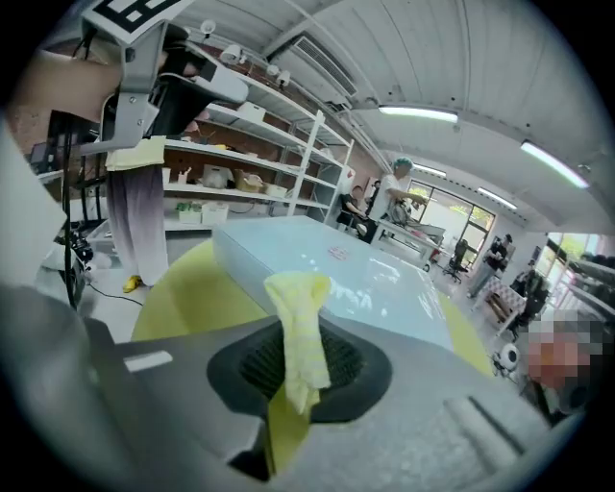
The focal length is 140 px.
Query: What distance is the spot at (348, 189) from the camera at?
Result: 2.98 metres
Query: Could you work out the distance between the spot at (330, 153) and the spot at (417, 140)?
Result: 2.46 metres
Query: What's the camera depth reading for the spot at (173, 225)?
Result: 1.22 metres
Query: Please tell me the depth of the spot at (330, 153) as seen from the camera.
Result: 2.13 metres
